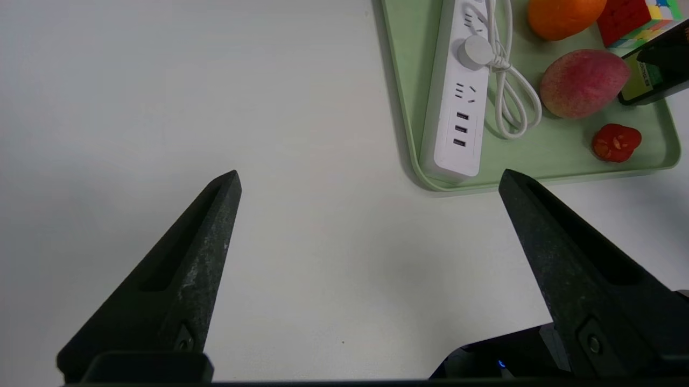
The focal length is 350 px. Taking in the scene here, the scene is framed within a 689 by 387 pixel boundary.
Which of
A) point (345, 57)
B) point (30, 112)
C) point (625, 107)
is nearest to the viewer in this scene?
point (30, 112)

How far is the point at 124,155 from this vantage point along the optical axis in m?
0.281

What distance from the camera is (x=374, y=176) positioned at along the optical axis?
334 millimetres

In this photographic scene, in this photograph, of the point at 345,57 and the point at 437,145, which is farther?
the point at 345,57

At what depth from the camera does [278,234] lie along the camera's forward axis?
30.0 cm

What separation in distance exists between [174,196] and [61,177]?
3.26 inches

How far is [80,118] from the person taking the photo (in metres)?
0.278

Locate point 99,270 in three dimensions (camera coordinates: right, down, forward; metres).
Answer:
(-0.182, 0.060, 0.260)

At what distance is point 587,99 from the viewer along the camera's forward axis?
1.186ft

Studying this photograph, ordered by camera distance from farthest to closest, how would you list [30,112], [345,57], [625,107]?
[625,107], [345,57], [30,112]

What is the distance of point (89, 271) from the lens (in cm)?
25.8

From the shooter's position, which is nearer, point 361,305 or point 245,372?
point 245,372

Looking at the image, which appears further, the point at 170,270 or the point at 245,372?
the point at 245,372

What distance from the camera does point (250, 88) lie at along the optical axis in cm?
32.0

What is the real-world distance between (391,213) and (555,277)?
0.780ft

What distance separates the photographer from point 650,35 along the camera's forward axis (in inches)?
17.67

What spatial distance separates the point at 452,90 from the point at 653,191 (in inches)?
11.97

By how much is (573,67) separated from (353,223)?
0.285 m

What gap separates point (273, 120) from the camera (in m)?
0.320

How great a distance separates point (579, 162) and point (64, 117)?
51.8cm

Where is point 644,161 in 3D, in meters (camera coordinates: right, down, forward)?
(0.379, -0.037, 0.430)

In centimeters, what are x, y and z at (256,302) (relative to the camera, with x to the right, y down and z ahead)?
(-6.9, 9.1, 28.4)

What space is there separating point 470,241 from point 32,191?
376 mm
